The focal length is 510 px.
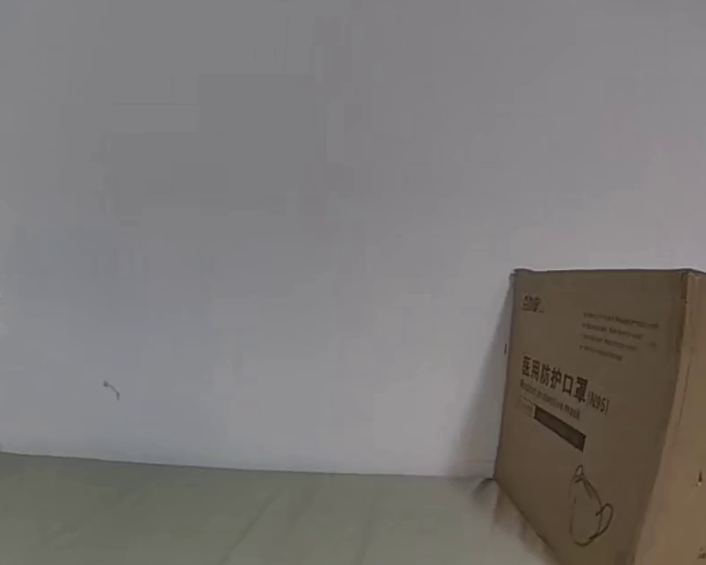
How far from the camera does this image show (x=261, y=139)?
1124mm

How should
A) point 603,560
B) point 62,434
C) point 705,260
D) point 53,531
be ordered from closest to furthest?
point 603,560 < point 53,531 < point 62,434 < point 705,260

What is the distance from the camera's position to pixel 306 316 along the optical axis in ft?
3.717

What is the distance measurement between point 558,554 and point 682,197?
0.978 metres

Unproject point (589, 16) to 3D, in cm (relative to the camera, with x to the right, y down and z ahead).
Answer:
(61.4, -72.2, 117.4)

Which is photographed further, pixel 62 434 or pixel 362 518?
pixel 62 434

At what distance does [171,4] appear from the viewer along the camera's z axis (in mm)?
1105

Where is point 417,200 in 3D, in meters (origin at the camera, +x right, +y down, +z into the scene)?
(0.143, -0.187, 1.151)

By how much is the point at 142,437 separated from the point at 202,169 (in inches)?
25.11

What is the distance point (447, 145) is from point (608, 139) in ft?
1.397

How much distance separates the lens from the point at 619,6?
1.178 meters

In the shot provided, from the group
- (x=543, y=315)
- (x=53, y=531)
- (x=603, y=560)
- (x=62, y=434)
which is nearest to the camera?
(x=603, y=560)

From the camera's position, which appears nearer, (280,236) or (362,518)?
(362,518)

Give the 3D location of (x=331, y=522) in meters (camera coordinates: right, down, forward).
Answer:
(-0.036, 0.427, 0.849)

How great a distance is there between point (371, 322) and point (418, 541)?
0.501 metres

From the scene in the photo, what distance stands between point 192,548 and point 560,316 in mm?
768

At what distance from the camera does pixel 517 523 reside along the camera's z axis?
88.3 cm

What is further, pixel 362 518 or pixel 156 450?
pixel 156 450

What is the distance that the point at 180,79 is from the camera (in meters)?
1.108

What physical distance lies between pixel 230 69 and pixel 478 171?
0.608m

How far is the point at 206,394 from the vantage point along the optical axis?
111.3cm

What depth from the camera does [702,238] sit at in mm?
1203

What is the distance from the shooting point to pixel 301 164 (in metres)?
1.132
